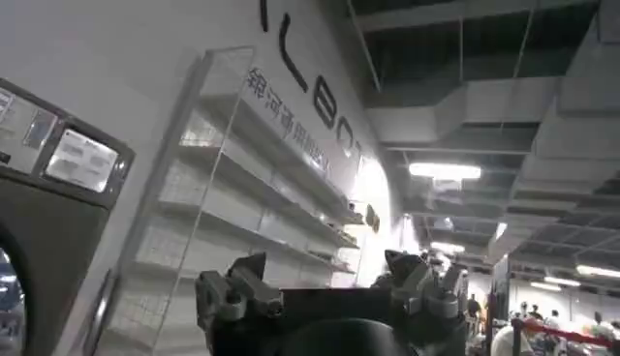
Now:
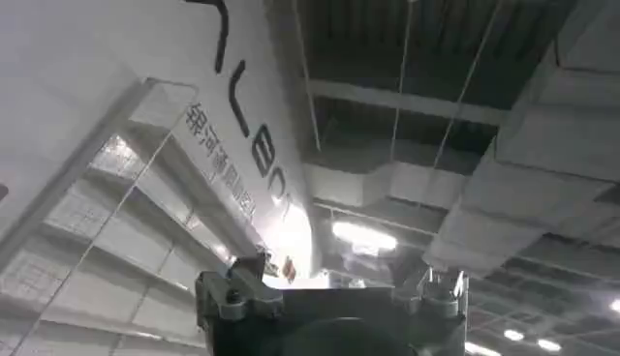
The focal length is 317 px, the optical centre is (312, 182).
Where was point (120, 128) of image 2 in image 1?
[196, 104]
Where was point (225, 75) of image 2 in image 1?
[273, 32]
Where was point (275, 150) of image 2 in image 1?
[336, 100]
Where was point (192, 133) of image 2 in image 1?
[256, 97]
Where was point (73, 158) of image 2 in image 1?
[164, 140]
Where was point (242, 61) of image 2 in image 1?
[286, 14]
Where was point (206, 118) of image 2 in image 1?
[265, 81]
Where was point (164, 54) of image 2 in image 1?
[214, 24]
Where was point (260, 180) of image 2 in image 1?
[327, 133]
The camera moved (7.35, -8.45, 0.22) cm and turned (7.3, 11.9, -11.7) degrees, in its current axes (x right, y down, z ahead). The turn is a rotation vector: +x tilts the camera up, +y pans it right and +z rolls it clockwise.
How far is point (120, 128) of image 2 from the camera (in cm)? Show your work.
In image 1: (196, 104)
Lens distortion: small
With the camera's turn undone = (196, 104) rotated by (-7.3, -11.9, 11.7) degrees = (135, 110)
Disparity in y = 110 − 128 = -18 px
Pixels from centre = 110 − 182 = -72 px
Depth = (focal length × move down − pixels from centre × move ahead) ÷ disparity = (317 × (-8.45) − (-72) × 0.22) ÷ (-18) = (-2678.65 − (-15.84)) ÷ (-18) = -2662.81 ÷ (-18) = 147.9 cm
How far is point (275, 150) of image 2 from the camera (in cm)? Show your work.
In image 1: (336, 100)
Lens distortion: small
With the camera's turn undone = (336, 100) rotated by (-7.3, -11.9, 11.7) degrees = (282, 141)
Disparity in y = 141 − 150 = -9 px, too small to triangulate
Depth ≈ 310.6 cm
